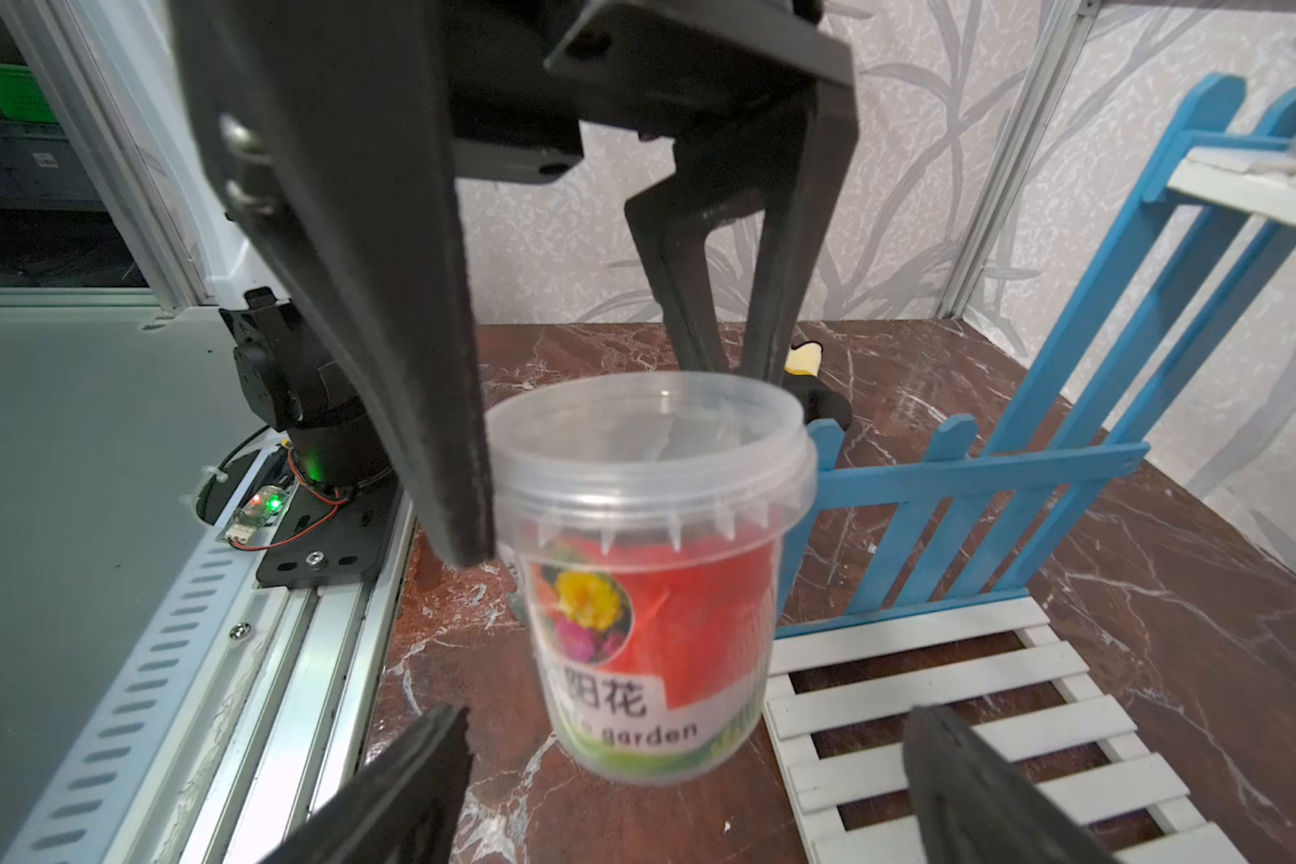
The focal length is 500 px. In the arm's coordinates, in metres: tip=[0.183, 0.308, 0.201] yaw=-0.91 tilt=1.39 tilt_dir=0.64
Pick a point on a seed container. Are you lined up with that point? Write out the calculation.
Seed container: at (652, 577)
Spot straight below the gripper: (689, 724)
Gap right in the picture ≈ -0.009 m
Gap up in the picture ≈ 0.006 m
Picture right, in the arm's axes = (cos(yaw), sin(yaw)) = (cos(-0.91), sin(-0.91)) = (0.614, -0.790)
Picture up, in the arm's axes = (-sin(yaw), cos(yaw)) = (0.790, 0.614)
Move = gap right * picture right + gap up * picture up = -0.009 * (0.614, -0.790) + 0.006 * (0.790, 0.614) = (-0.001, 0.011) m
Target = tip + move = (0.183, 0.308) + (-0.001, 0.011) = (0.182, 0.319) m
Length of the move = sqrt((-0.001)^2 + 0.011^2) = 0.011 m
Lined up (within 0.02 m)? 0.011 < 0.02, so yes
